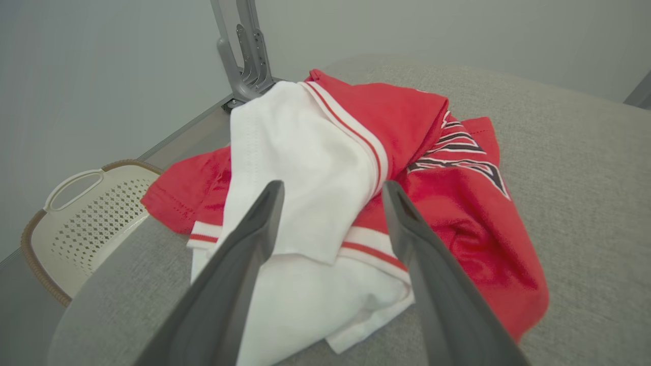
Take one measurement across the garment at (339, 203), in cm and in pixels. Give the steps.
Actual size: about 18.5 cm
Edge pixels: (327, 76), (354, 343)
Size in the image = sqrt((354 - 327)^2 + (343 - 76)^2) = 268 px
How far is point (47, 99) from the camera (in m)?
0.433
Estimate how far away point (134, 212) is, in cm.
55.9
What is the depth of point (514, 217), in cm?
12.5
